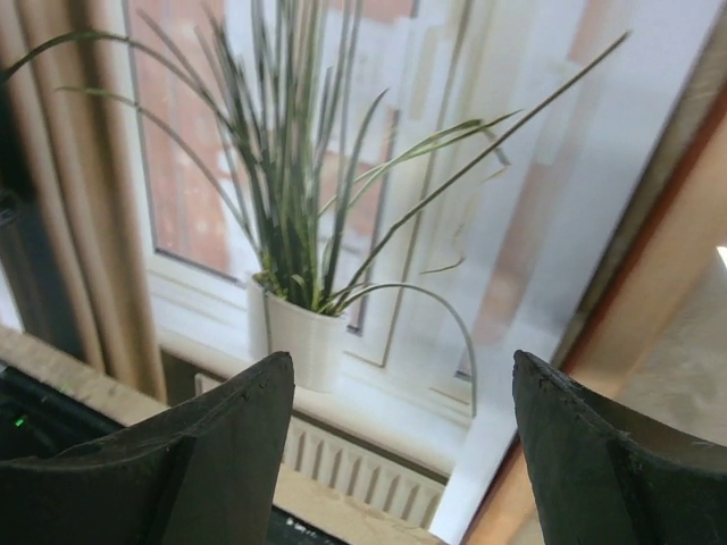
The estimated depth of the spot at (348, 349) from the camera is 21.0 cm.
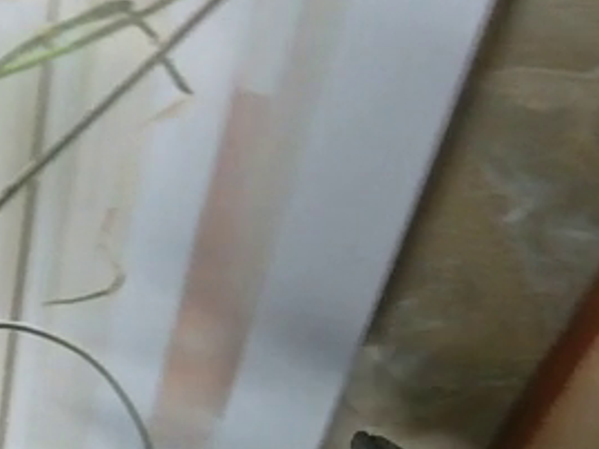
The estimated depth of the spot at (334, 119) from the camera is 13.9 cm.
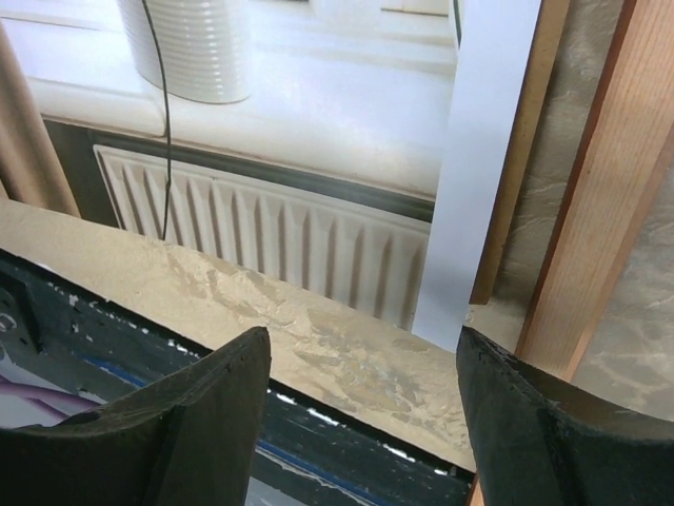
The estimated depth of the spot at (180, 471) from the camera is 8.0 cm.
